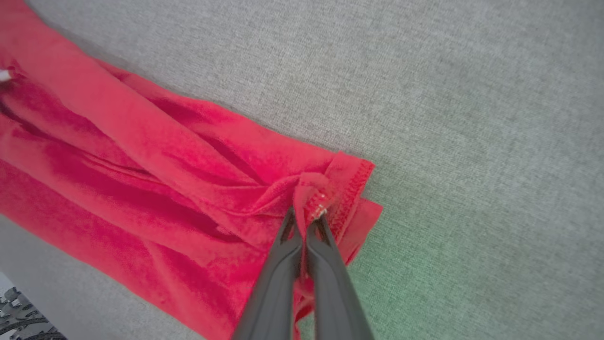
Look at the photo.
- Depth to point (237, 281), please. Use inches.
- Around 4.9 in.
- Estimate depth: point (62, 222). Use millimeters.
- The depth is 148 mm.
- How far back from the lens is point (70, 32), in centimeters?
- It's about 16.2 cm away.
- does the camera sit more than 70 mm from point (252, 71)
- yes
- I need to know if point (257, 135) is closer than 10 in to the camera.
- yes
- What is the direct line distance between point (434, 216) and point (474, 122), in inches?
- Around 2.1 in, point to point.
